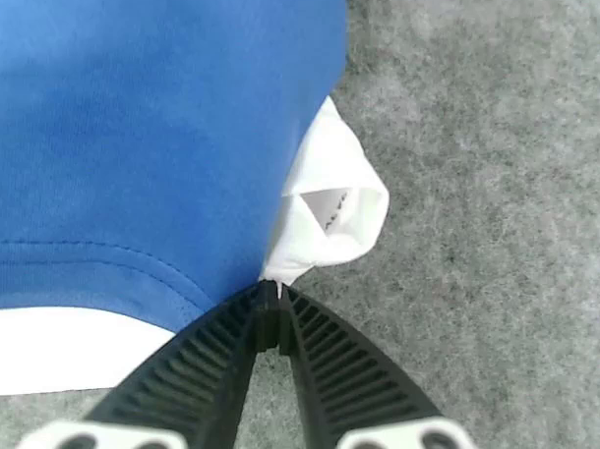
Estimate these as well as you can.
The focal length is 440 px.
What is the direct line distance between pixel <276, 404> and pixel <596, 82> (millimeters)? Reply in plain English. roughly 144 mm
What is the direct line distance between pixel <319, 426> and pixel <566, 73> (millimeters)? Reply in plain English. roughly 135 mm
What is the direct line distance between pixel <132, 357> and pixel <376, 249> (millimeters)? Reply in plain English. roughly 80 mm
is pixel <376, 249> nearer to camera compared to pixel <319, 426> No.
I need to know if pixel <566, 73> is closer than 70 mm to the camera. No.
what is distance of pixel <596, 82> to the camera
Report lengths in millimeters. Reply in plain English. 143 mm or so.
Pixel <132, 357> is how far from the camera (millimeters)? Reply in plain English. The depth is 133 mm.
